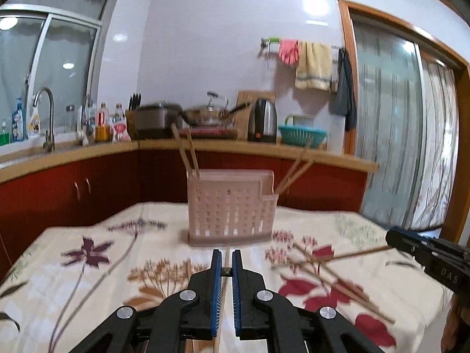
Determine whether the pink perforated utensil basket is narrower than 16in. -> yes
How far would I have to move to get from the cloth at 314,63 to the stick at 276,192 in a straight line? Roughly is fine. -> 43in
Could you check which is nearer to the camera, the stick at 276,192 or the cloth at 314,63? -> the stick
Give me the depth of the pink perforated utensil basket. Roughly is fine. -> 15in
